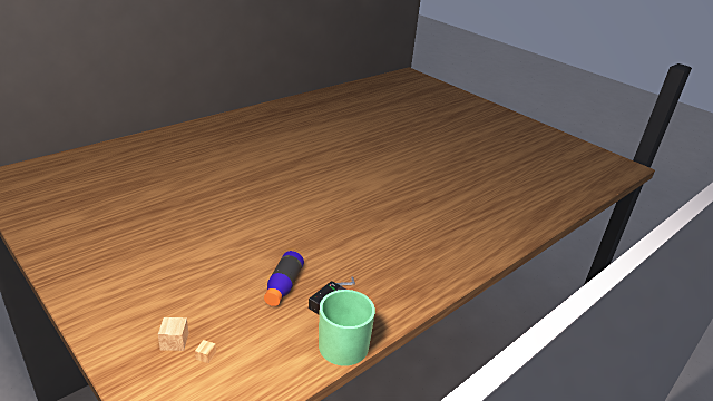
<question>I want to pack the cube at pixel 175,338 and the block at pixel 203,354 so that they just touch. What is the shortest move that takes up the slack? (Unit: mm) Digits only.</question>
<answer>27</answer>
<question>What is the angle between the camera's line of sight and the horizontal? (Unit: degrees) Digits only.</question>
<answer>32</answer>
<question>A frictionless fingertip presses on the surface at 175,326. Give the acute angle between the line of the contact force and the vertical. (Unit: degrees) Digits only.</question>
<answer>0</answer>
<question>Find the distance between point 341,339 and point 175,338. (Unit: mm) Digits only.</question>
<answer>269</answer>
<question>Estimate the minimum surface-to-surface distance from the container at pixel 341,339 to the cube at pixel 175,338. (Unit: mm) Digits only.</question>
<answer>219</answer>
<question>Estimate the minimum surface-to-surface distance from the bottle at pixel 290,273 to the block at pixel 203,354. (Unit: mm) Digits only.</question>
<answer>129</answer>
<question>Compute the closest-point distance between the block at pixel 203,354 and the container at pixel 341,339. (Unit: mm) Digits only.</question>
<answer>168</answer>
